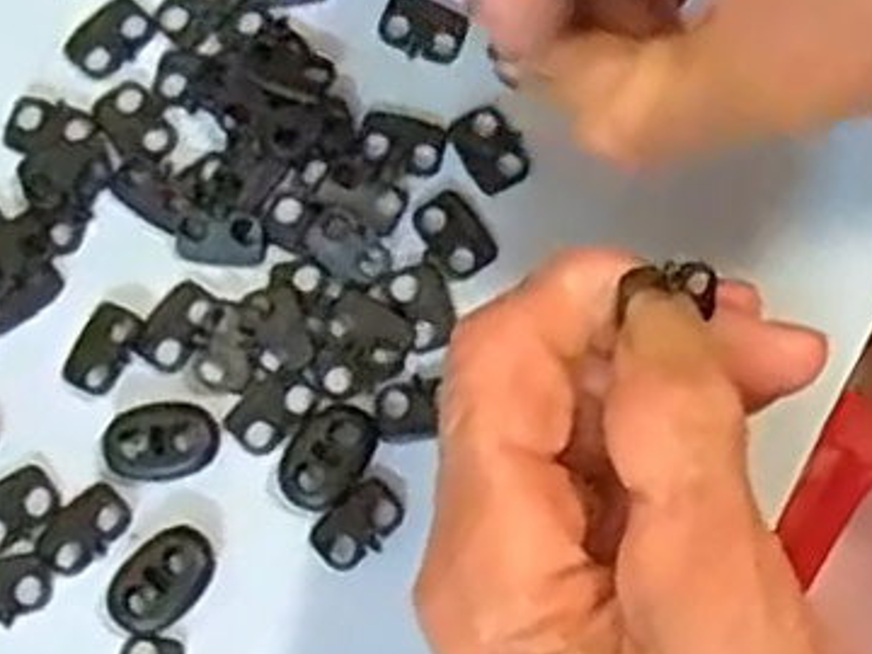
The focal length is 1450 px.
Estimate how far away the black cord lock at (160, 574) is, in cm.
28.0
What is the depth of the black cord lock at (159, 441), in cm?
28.7
